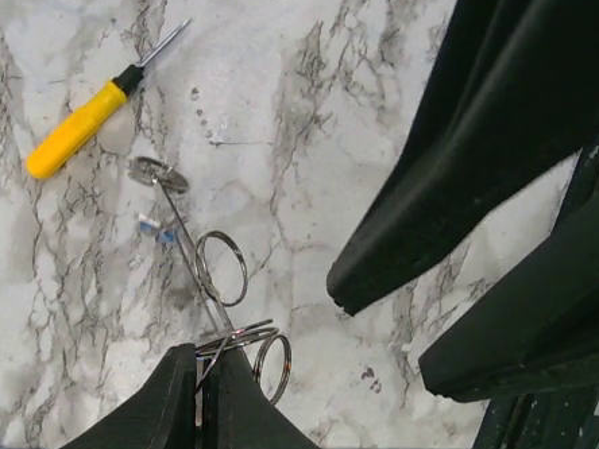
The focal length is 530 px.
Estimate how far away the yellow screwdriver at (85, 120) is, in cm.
35.9
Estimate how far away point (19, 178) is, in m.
0.363
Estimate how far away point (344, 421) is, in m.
0.382
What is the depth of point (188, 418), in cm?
10.3
